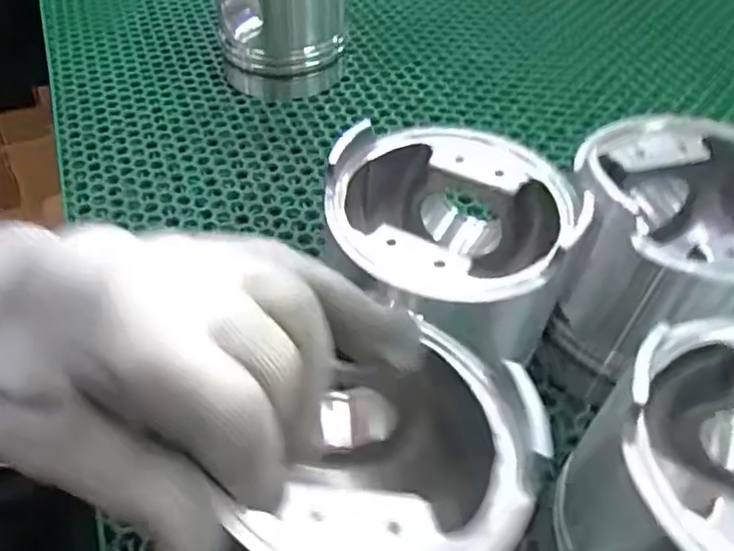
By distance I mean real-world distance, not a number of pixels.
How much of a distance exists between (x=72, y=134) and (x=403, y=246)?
31.0cm

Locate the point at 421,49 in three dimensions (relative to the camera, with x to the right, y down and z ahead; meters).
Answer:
(0.042, -0.186, 0.530)

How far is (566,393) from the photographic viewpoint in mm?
320

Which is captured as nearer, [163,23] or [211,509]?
[211,509]

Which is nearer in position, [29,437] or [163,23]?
[29,437]

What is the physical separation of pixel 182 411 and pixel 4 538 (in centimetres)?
33.1

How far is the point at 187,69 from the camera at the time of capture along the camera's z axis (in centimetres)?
49.7

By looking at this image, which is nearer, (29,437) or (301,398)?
(29,437)

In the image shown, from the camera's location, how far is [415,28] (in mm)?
552

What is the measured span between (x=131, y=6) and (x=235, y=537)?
56.2 cm

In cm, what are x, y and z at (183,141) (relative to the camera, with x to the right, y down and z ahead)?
(-13.0, -9.5, 43.2)

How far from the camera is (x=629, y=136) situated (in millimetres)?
299

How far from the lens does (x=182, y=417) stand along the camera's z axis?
15.5 centimetres

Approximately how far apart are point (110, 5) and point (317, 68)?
0.873 ft

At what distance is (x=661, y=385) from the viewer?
0.248 meters

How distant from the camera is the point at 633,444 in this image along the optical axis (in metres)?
0.200

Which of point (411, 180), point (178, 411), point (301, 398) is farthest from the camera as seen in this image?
point (411, 180)

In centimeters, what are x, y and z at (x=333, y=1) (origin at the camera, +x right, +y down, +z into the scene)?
(-2.4, -18.8, 43.2)

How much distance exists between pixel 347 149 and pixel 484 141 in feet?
0.207

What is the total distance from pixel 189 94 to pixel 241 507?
38.8 cm

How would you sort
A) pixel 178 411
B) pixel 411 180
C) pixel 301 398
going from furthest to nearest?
pixel 411 180
pixel 301 398
pixel 178 411

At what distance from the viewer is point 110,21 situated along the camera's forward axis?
55.3cm

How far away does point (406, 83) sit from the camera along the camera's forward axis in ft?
1.625
